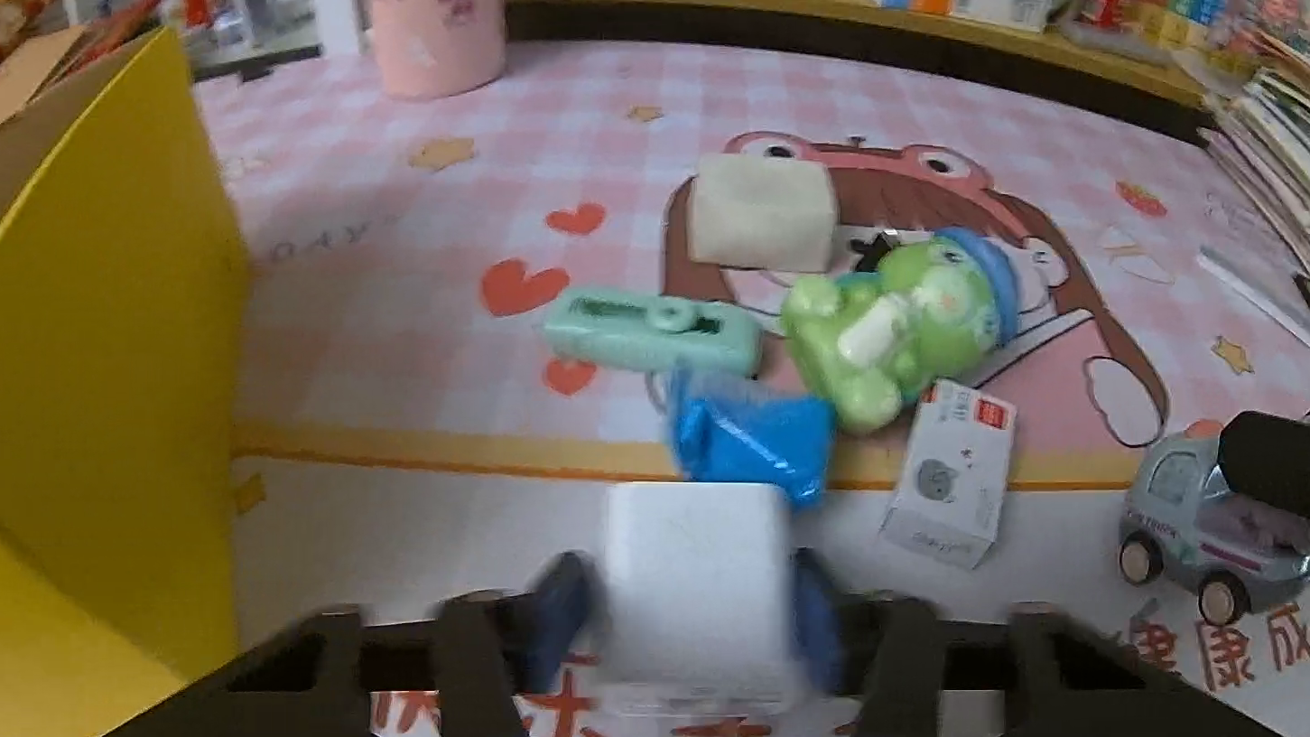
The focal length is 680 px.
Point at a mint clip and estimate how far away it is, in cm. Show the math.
Location: (650, 331)
Edges: (542, 323), (761, 345)
Size in pixels = √((761 - 542)² + (345 - 323)²) = 220 px
True size ≈ 7.0 cm
Distance = focal length × true size / size in pixels = 680 × 7.0 / 220 = 21.6 cm
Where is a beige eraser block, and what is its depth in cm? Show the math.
Location: (762, 214)
Edges: (688, 205), (838, 220)
Size in pixels = √((838 - 688)² + (220 - 205)²) = 151 px
True size ≈ 5.7 cm
Distance = focal length × true size / size in pixels = 680 × 5.7 / 151 = 25.7 cm
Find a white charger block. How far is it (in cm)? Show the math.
Location: (696, 579)
Edges: (605, 604), (791, 589)
Size in pixels = √((791 - 605)² + (604 - 589)²) = 187 px
True size ≈ 3.8 cm
Distance = focal length × true size / size in pixels = 680 × 3.8 / 187 = 13.8 cm
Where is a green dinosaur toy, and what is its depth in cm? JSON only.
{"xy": [898, 331], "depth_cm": 17.9}
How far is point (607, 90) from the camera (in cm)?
36.8
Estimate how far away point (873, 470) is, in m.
0.196
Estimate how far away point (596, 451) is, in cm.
19.7
